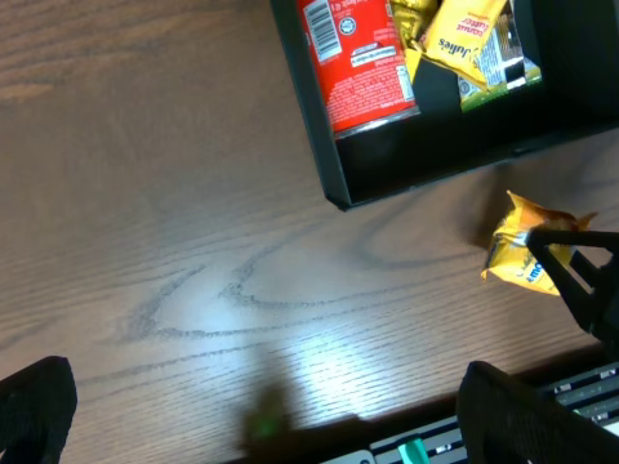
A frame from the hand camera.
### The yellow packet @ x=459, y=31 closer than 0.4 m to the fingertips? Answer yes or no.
yes

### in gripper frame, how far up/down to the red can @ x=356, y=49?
6.0 cm up

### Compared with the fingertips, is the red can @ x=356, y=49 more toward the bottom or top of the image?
top

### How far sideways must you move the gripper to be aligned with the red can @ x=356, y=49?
6.0 cm to the right

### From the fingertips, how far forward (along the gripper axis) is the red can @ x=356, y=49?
22.3 cm

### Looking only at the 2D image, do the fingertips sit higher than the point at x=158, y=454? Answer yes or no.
yes

